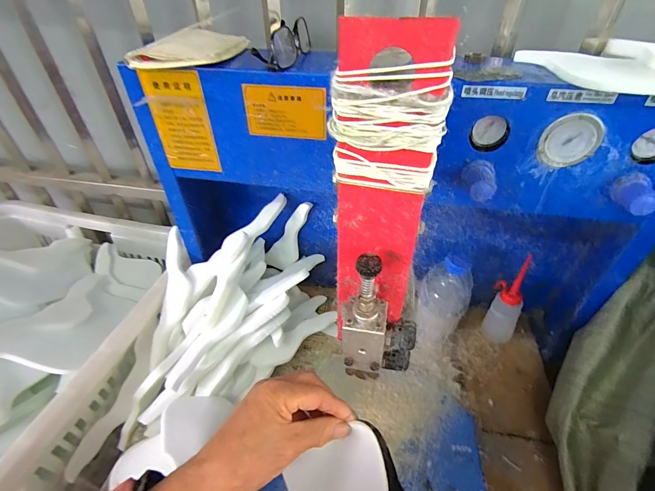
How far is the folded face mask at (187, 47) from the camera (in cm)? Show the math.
Edge pixels: (124, 57), (248, 39)
Physical size ≈ 15.6 cm
Apparent size = √((248 - 124)² + (57 - 39)²) = 125 px
Focal length ≈ 330 px
Depth = focal length · physical size / apparent size = 330 · 15.6 / 125 = 41.2 cm
